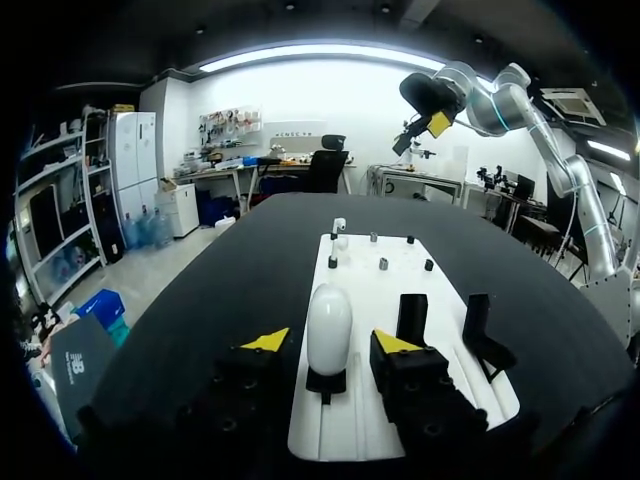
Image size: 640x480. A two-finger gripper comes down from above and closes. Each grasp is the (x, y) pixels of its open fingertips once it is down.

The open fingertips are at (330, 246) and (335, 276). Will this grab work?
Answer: Yes

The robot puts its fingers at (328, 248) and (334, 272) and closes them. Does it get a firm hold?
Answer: Yes

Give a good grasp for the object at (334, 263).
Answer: [[319, 259], [345, 259]]

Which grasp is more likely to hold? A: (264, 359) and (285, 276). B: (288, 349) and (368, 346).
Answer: B

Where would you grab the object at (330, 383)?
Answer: [[289, 346], [367, 350]]

